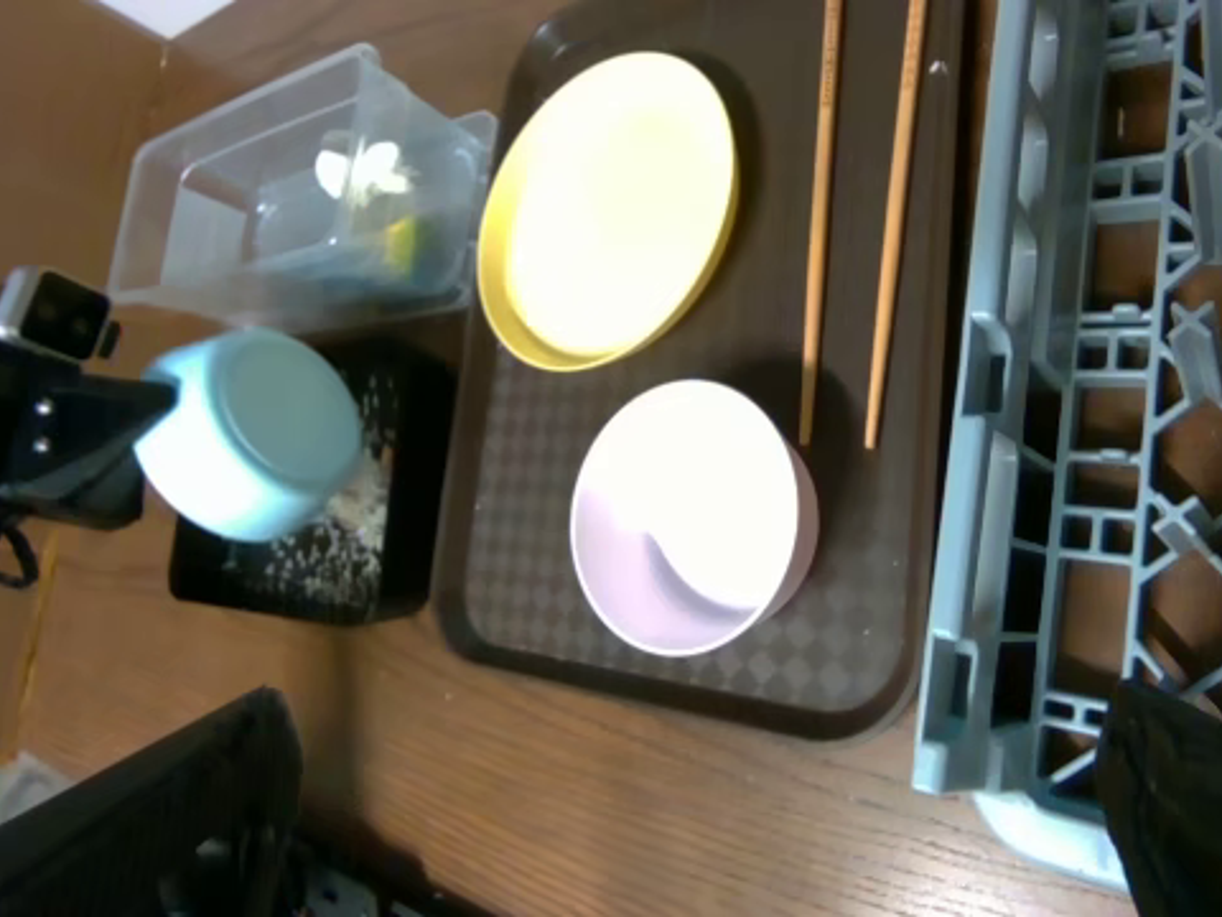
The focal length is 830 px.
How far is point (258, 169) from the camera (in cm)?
65.9
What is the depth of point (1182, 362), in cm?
24.5
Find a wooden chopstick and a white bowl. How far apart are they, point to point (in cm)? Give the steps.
Wooden chopstick: at (889, 230), depth ≈ 36.8 cm
White bowl: at (693, 505), depth ≈ 39.8 cm
Difference in the image plane ≈ 15.2 cm
Depth difference = 39.8 − 36.8 = 3.0 cm
Total distance = √(difference in the image plane² + depth difference²) = √(15.2² + 3.0²) = 15.5 cm
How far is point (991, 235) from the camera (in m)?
0.248
